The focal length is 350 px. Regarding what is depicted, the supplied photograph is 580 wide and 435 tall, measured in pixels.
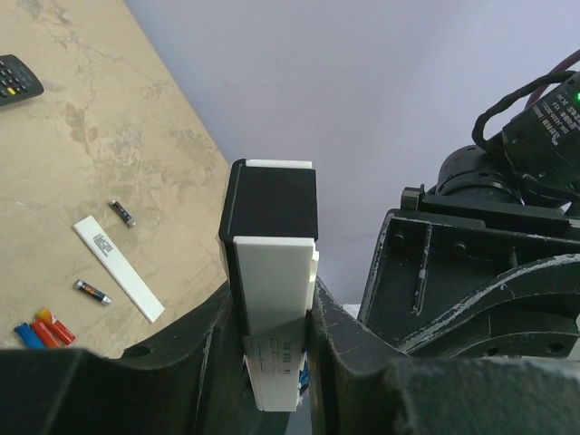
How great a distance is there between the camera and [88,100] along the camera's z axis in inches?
19.43

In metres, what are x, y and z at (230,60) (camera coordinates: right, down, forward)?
(-0.132, -0.323, 0.709)

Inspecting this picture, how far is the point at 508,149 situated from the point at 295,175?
7.79 inches

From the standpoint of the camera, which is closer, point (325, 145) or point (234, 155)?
point (325, 145)

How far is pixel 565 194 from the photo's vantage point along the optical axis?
22.7cm

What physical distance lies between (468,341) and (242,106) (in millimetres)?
674

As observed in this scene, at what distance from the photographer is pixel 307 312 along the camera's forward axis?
0.329 ft

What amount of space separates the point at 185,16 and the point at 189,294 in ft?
1.788

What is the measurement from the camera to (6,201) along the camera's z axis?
35.3 centimetres

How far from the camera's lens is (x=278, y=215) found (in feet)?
0.274

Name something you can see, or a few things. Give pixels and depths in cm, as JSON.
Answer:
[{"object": "white back strip", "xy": [118, 268], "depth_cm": 42.7}, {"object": "white remote control", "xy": [272, 271], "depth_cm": 8.8}, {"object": "black remote", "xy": [17, 77], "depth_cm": 38.7}, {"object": "red battery", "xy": [41, 332], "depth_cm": 32.7}]

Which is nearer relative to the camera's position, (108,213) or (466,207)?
(466,207)

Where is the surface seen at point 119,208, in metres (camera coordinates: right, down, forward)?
(-0.231, -0.015, 0.459)

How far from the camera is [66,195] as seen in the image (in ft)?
1.348

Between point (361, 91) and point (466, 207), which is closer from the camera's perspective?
point (466, 207)

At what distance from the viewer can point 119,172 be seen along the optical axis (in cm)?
49.2

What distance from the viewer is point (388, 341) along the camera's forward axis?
0.148 meters

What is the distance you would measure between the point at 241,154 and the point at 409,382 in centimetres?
78.5
